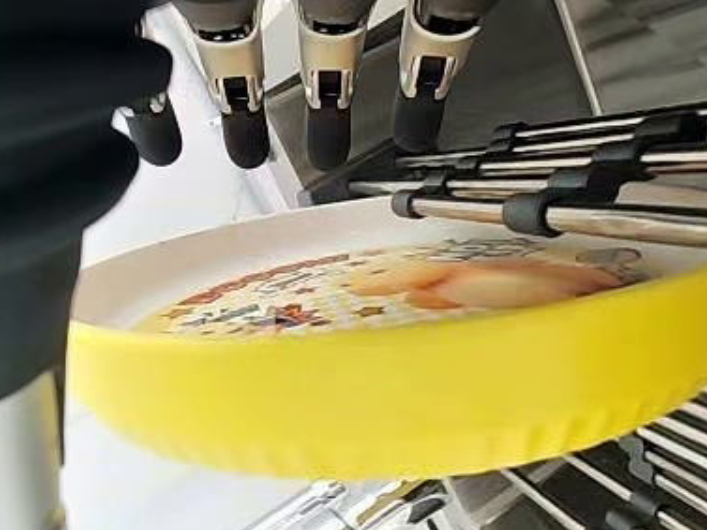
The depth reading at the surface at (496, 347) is 120 mm.
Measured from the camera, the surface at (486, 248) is 226 mm away.
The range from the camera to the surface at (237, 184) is 522 mm.
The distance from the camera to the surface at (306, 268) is 248 mm.
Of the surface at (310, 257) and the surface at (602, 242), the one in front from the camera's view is the surface at (602, 242).
